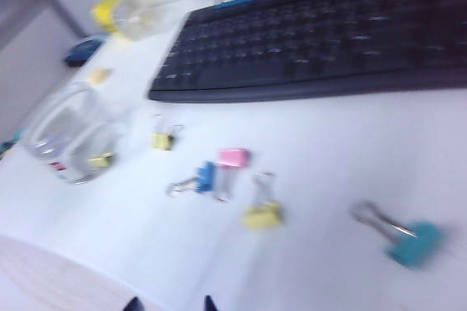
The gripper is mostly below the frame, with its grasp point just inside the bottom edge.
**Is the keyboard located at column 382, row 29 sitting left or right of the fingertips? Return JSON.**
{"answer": "right"}

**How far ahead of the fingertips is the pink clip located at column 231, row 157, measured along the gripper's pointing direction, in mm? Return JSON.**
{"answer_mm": 204}

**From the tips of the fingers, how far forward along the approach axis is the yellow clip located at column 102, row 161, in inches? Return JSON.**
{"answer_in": 11.1}

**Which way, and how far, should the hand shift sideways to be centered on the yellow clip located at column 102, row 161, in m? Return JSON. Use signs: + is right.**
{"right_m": -0.115}

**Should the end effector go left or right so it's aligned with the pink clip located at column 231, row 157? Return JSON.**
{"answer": "right"}

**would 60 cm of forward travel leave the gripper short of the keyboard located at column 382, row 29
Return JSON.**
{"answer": false}

